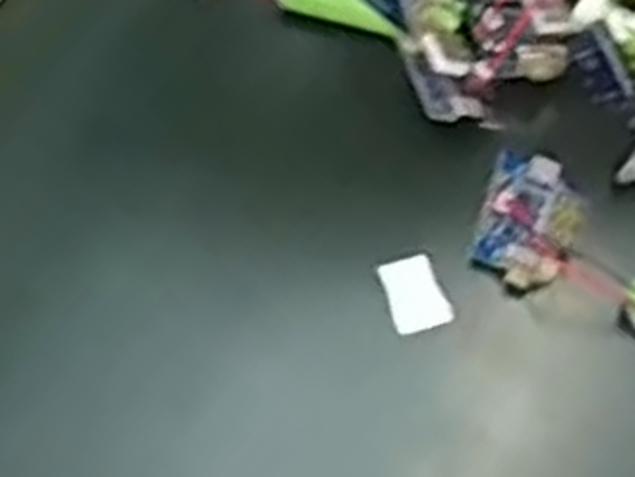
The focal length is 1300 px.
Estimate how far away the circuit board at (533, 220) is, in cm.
32.6
